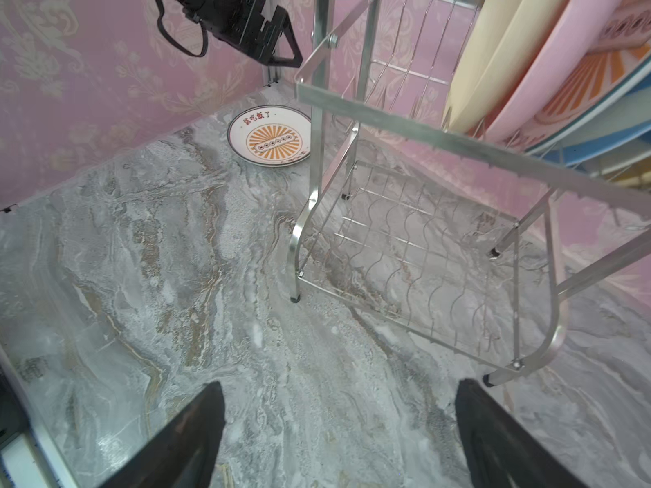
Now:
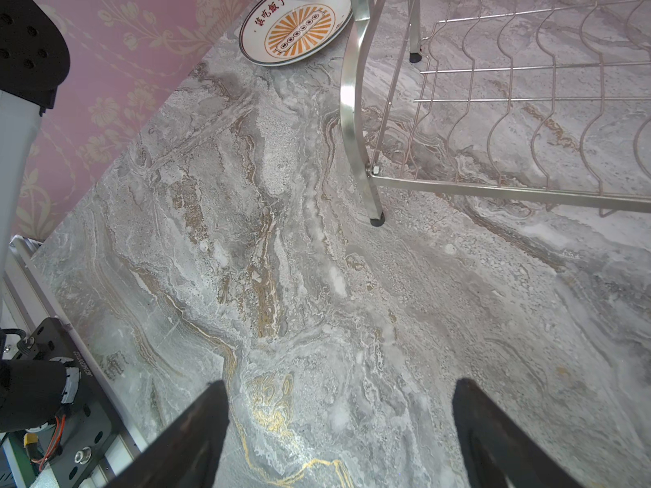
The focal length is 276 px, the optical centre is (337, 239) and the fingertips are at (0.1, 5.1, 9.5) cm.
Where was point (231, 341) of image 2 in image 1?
[160, 365]
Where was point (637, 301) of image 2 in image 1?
[419, 382]
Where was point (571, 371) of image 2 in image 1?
[380, 417]
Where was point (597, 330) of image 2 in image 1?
[398, 395]
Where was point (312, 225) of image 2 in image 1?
[249, 289]
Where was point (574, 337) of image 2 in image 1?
[386, 397]
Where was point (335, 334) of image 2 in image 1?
[246, 373]
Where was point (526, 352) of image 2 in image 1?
[360, 402]
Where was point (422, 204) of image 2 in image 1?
[325, 295]
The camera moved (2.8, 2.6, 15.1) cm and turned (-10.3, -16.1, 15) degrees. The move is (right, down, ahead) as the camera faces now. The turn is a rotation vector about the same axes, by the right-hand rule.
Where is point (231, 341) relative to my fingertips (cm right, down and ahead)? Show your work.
Same point in image 1: (160, 365)
Lens distortion: small, but non-square pixels can throw off triangulation
Estimated depth ≈ 29.2 cm
Right of the camera ≈ -11.2 cm
Down from the camera ≈ 10.1 cm
Offset = (right, down, depth) - fingertips = (-11.2, 10.1, 29.2) - (0.1, 5.1, 9.5) = (-11.3, 5.0, 19.7) cm
Is that point where the fingertips would close? no
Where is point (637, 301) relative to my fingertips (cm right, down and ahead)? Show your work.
Same point in image 1: (419, 382)
Lens distortion: small
Corrected for the turn = (419, 382) rotated by (10.3, 16.1, -15) degrees = (536, 302)
Parallax in x = 536 - 637 = -101 px
Pixels from centre = 536 - 337 = 199 px
Depth = (focal length × move right - pixels from centre × move ahead) / parallax = (276 × 2.8 - 199 × 15.1) / (-101) = (772.8 - 3004.9) / (-101) = -2232.1 / (-101) = 22.1 cm
Right of the camera ≈ 24.2 cm
Down from the camera ≈ 4.7 cm
Offset = (right, down, depth) - fingertips = (24.2, 4.7, 22.1) - (0.1, 5.1, 9.5) = (24.1, -0.4, 12.6) cm
Is that point where the fingertips would close? no
